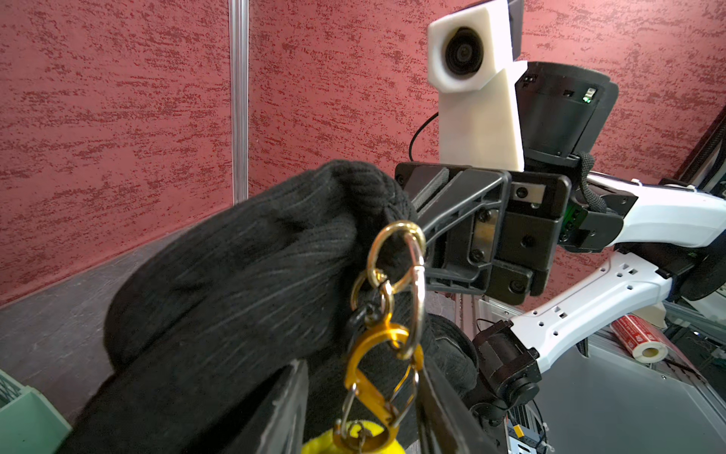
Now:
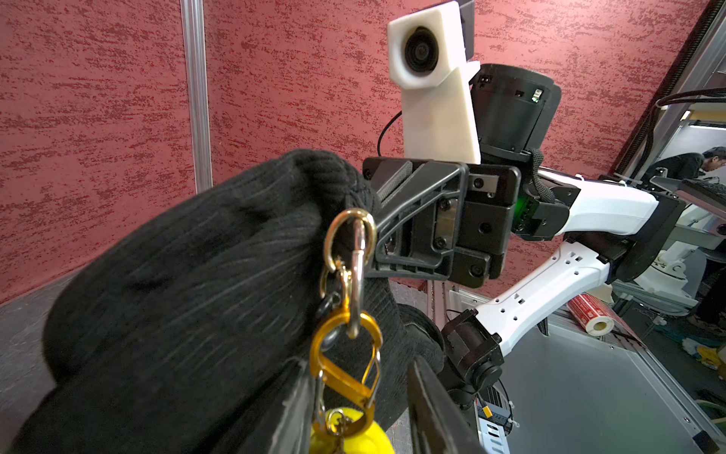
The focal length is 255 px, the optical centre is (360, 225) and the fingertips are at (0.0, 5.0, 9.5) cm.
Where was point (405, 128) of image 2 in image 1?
[440, 130]
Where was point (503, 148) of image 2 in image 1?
[548, 153]
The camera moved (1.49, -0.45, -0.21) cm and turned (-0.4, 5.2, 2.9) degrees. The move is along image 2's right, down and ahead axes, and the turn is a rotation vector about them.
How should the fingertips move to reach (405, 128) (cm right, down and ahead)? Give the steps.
In image 1: (440, 130)
Lens distortion: small
With the camera's turn undone = (440, 130) rotated by (0.4, -5.2, -2.9) degrees = (411, 127)
Disparity in x = 411 - 405 = 6 px, too small to triangulate
Depth by eye ≈ 16.9 cm
Right of the camera ≈ 3.0 cm
Down from the camera ≈ -6.0 cm
Offset = (right, down, depth) - fingertips = (3.0, -6.0, 16.9) - (0.0, 5.0, 9.5) = (3.0, -11.0, 7.4) cm
Between the fingers? no
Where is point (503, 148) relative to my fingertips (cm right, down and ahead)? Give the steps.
In image 1: (548, 153)
Lens distortion: small
With the camera's turn undone = (548, 153) rotated by (0.4, -5.2, -2.9) degrees = (511, 147)
Disparity in x = 511 - 503 = 8 px, too small to triangulate
Depth by eye ≈ 20.7 cm
Right of the camera ≈ 11.6 cm
Down from the camera ≈ -5.8 cm
Offset = (right, down, depth) - fingertips = (11.6, -5.8, 20.7) - (0.0, 5.0, 9.5) = (11.6, -10.8, 11.2) cm
Between the fingers? no
